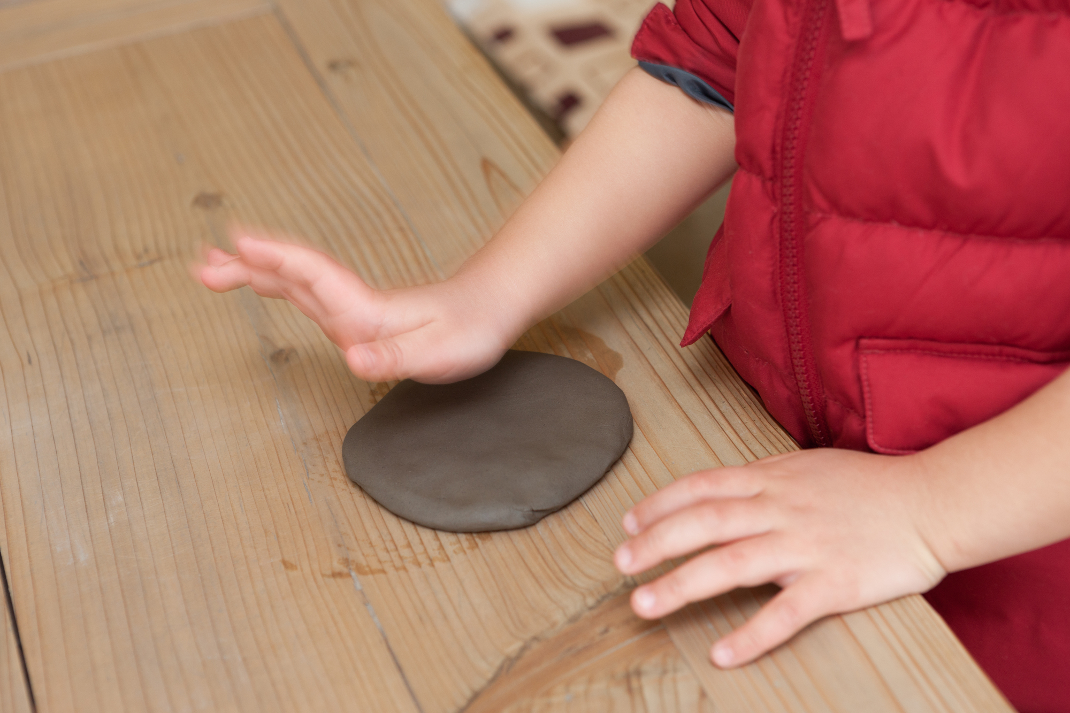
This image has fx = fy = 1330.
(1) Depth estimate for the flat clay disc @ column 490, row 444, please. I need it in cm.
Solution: 48.8
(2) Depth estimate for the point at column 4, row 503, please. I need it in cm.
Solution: 47.0
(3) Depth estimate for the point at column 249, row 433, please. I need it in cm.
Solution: 49.1
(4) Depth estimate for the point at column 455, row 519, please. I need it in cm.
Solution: 45.6
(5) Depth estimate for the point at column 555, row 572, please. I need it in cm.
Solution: 44.7
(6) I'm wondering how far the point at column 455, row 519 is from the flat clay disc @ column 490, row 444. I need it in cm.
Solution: 4.1
